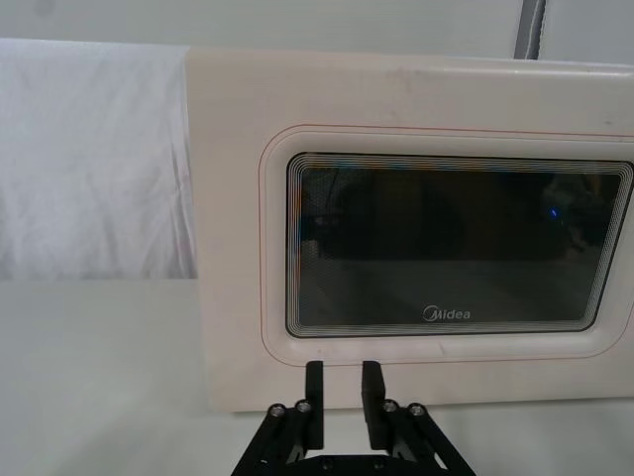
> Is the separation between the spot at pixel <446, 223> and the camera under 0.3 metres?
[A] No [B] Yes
[B] Yes
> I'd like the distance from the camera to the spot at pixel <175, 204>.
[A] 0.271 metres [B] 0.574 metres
[B] 0.574 metres
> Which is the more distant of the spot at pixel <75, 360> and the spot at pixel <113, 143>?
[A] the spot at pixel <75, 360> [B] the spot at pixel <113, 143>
[B] the spot at pixel <113, 143>
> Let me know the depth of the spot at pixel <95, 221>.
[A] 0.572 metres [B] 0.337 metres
[A] 0.572 metres
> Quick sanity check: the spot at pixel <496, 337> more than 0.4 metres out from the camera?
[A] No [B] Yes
[A] No
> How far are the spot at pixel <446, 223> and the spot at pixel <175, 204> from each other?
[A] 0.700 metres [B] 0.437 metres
[B] 0.437 metres
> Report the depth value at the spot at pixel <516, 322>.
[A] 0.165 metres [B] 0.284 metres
[B] 0.284 metres
